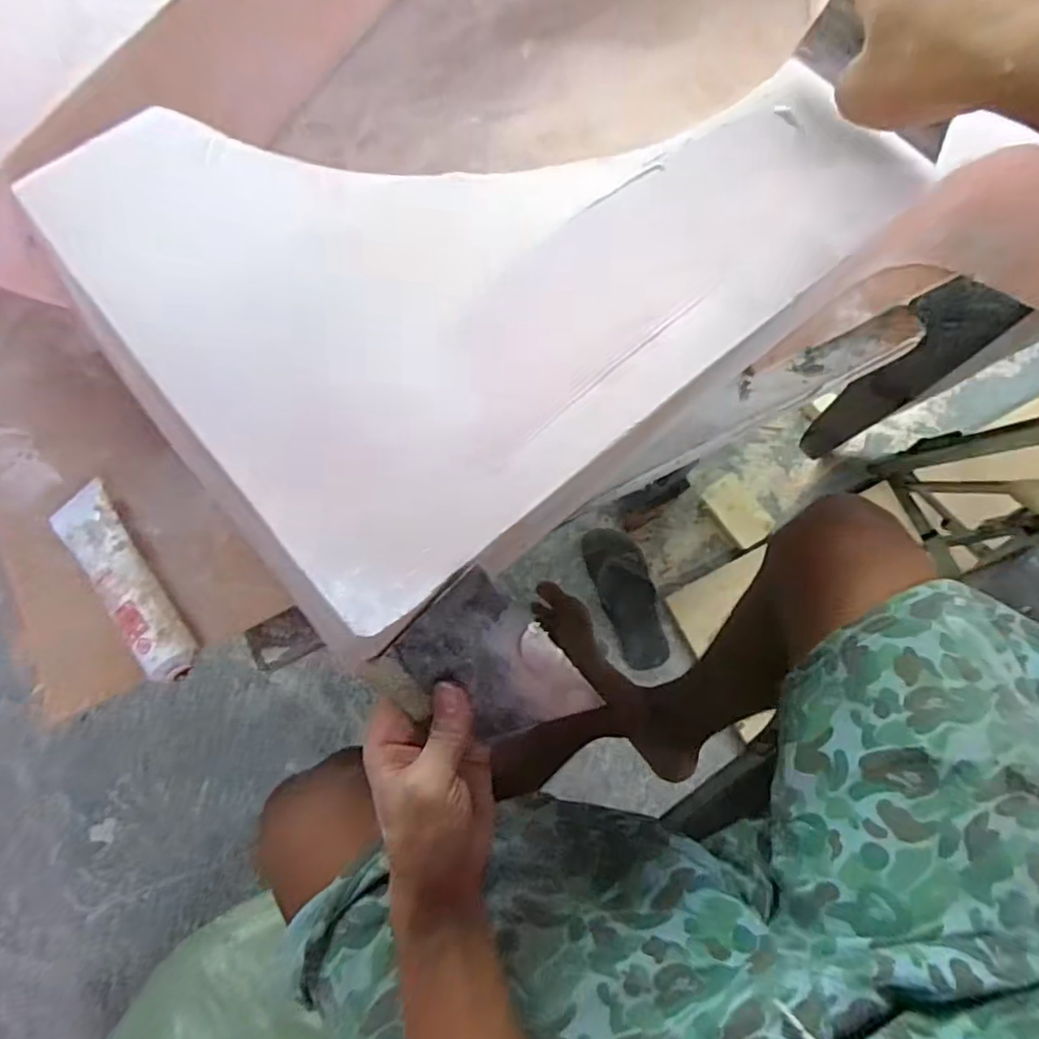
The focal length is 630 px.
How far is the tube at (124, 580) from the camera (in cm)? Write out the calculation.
Edge pixels: (72, 496), (181, 677)
True size: about 15.1 cm
Apparent size = sqrt((181 - 72)^2 + (677 - 496)^2) = 211 px
Distance from the camera = focal length * true size / apparent size = 630 * 15.1 / 211 = 45.1 cm
